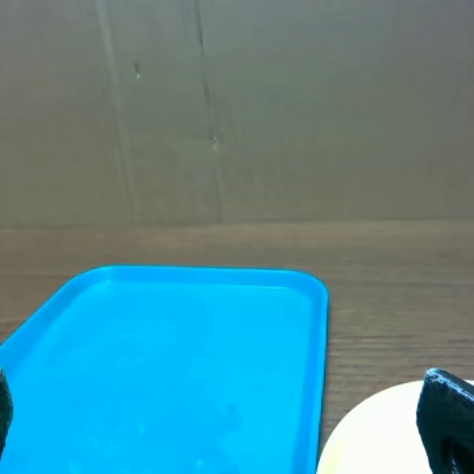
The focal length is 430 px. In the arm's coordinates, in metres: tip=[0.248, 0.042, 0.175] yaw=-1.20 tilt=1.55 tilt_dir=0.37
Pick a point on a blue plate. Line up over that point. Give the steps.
Blue plate: pixel (161, 362)
Where the gripper would land: below the picture
Gap right in the picture ≈ -0.068 m
Gap up in the picture ≈ 0.219 m
Picture right, in the arm's axes = (cos(yaw), sin(yaw)) = (cos(-1.20), sin(-1.20)) = (0.362, -0.932)
Picture up, in the arm's axes = (-sin(yaw), cos(yaw)) = (0.932, 0.362)
Move = gap right * picture right + gap up * picture up = -0.068 * (0.362, -0.932) + 0.219 * (0.932, 0.362) = (0.179, 0.143) m
Target = tip + move = (0.248, 0.042) + (0.179, 0.143) = (0.427, 0.185) m
Length of the move = sqrt(0.179^2 + 0.143^2) = 0.229 m
Lined up to begin with (within 0.02 m)? 0.229 >= 0.02, so no
